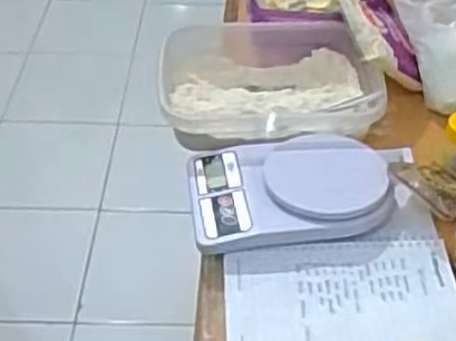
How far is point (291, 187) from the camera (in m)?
0.73
